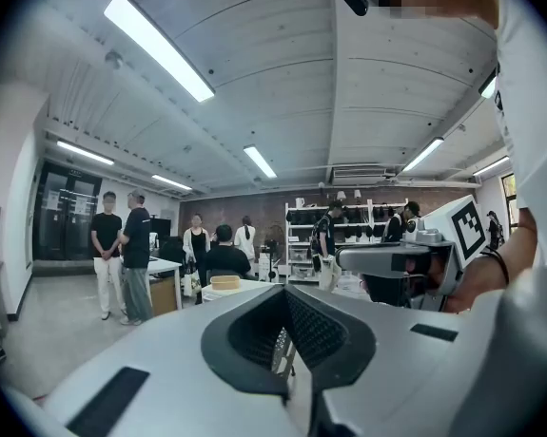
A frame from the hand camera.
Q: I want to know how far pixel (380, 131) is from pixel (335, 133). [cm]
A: 89.4 centimetres
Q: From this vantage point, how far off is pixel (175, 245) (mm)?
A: 2870 millimetres
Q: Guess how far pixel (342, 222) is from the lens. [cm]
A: 317.6 centimetres
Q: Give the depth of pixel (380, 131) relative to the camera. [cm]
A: 187.5 centimetres
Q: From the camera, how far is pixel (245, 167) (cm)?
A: 358.2 centimetres
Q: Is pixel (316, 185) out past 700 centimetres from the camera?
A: no
